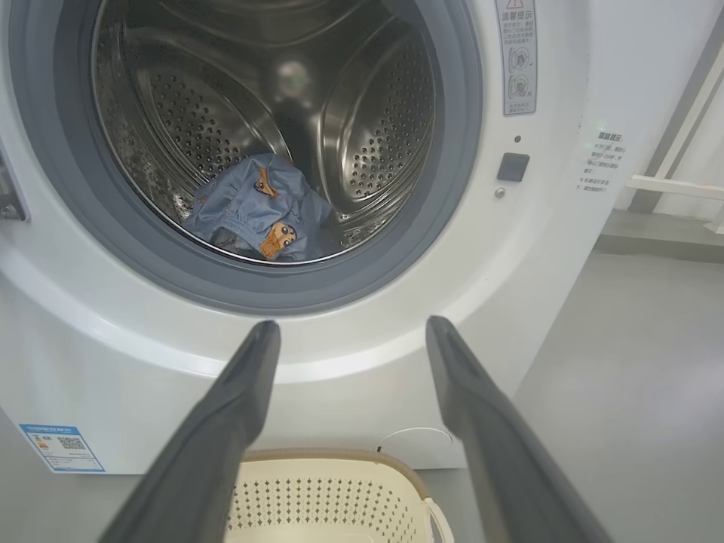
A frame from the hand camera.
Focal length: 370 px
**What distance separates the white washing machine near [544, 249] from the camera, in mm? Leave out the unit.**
312

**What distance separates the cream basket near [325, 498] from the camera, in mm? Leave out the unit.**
450

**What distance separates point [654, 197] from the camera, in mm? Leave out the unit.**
1333

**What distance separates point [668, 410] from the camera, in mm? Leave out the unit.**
677

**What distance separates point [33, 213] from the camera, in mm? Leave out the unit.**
275

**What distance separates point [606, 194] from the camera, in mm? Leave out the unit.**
288

